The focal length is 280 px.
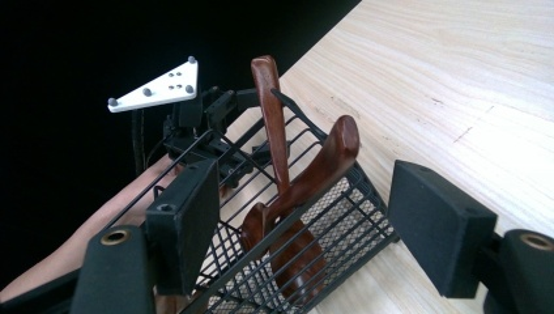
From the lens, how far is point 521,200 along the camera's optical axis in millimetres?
199

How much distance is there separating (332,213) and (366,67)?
0.632ft

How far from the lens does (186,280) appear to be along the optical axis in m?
0.07

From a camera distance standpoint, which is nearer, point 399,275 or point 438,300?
point 438,300

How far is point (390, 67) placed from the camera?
0.33 meters

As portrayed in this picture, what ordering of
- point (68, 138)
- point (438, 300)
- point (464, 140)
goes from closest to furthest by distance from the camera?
point (438, 300) → point (464, 140) → point (68, 138)

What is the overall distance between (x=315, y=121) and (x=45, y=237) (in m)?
1.28

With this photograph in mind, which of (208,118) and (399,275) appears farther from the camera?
(208,118)

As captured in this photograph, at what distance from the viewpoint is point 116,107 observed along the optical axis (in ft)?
0.76

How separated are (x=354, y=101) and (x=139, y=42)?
0.78m

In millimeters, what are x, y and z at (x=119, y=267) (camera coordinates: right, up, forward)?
(-31, -22, 56)

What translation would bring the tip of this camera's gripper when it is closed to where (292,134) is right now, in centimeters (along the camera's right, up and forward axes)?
(1.2, 3.9, 25.2)

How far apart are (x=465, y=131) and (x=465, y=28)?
0.13 m

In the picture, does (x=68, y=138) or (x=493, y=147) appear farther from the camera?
(x=68, y=138)

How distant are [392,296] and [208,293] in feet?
0.47

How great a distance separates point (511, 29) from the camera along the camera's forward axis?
27.0 cm

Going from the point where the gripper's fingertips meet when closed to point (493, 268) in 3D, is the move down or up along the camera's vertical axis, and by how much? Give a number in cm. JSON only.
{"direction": "down", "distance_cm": 1.6}

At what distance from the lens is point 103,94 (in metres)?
0.92

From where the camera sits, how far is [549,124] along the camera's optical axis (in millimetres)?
213

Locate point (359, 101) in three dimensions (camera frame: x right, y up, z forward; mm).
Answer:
(98, 66, 329)

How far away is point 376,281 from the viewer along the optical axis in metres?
0.22

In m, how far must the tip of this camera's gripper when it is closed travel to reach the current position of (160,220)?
0.06

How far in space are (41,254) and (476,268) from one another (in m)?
1.47

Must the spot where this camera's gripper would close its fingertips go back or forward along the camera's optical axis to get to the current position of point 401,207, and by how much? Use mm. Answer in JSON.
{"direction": "back", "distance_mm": 19}

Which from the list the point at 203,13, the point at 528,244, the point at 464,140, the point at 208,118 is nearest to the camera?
the point at 528,244

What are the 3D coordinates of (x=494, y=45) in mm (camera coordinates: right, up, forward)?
(211, 109, 271)

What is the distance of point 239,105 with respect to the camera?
0.35m
